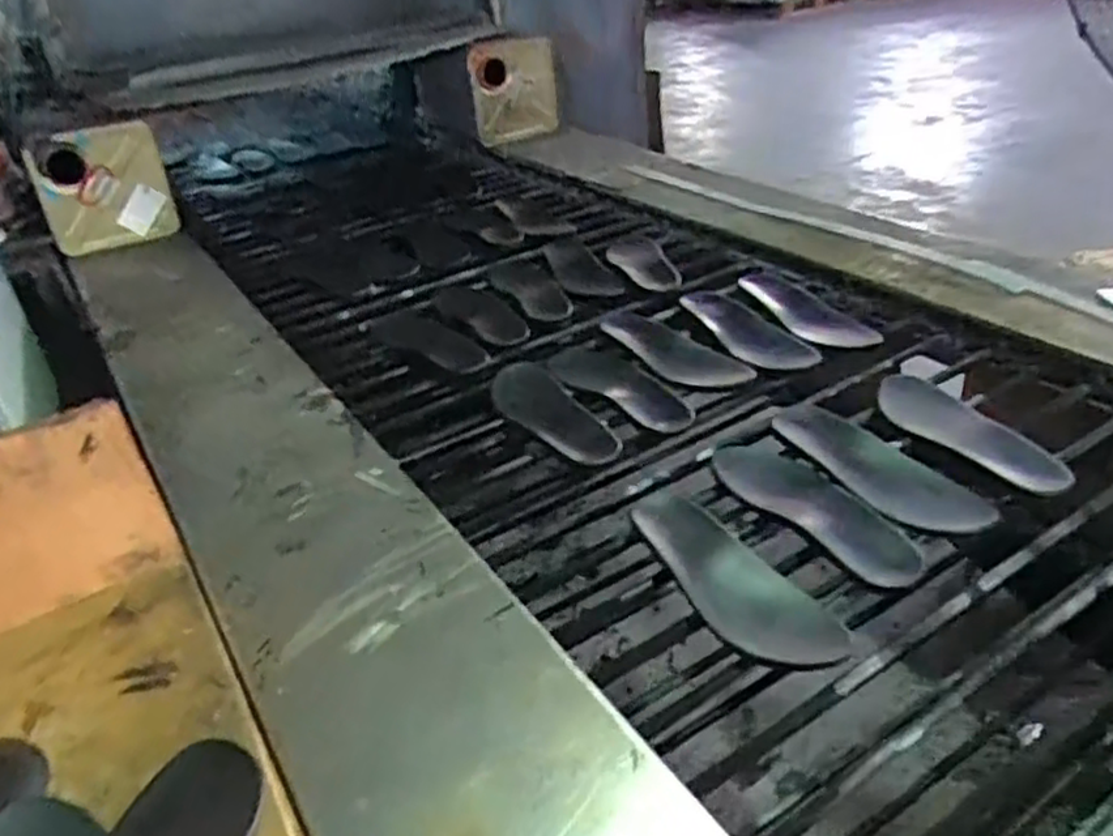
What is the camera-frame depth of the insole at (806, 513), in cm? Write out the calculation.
Opposite edges: (720, 448), (919, 579)
Actual span across the view ≈ 24.6 cm
Span in pixels = √((919 - 720)² + (579 - 448)²) = 238 px
Focal length ≈ 850 px
Depth = focal length × actual span / span in pixels = 850 × 24.6 / 238 = 87.9 cm
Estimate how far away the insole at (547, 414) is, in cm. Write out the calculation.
Opposite edges: (500, 370), (603, 465)
Actual span across the view ≈ 17.8 cm
Span in pixels = √((603 - 500)² + (465 - 370)²) = 140 px
Depth = focal length × actual span / span in pixels = 850 × 17.8 / 140 = 108.1 cm
